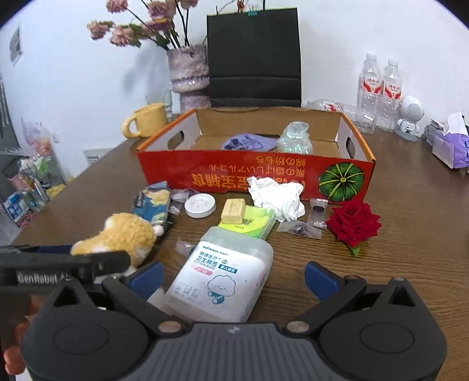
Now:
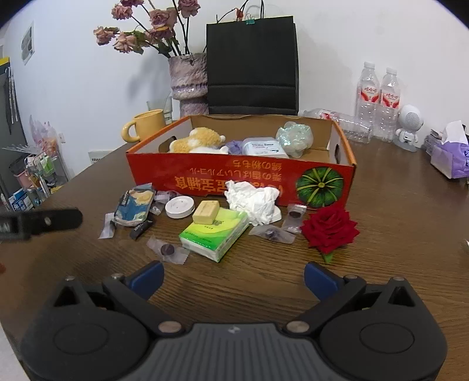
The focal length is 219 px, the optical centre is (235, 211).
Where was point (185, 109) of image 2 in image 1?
[185, 102]
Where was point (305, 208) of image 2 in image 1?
[326, 202]
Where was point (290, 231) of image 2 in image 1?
[316, 226]
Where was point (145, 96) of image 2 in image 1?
[142, 90]
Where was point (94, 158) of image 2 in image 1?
[90, 157]
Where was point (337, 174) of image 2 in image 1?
[358, 169]
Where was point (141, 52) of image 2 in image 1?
[138, 45]
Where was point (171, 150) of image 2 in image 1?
[184, 147]
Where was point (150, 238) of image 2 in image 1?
[177, 241]
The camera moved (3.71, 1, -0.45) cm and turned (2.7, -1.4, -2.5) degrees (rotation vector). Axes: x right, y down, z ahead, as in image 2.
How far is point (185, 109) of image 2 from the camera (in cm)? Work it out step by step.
Match in image 1: (185, 102)
Lens distortion: too large to triangulate
Depth by eye ≈ 64.4 cm
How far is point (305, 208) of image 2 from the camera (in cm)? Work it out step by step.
Match in image 1: (326, 202)
Lens distortion: too large to triangulate
Depth by eye ≈ 27.1 cm
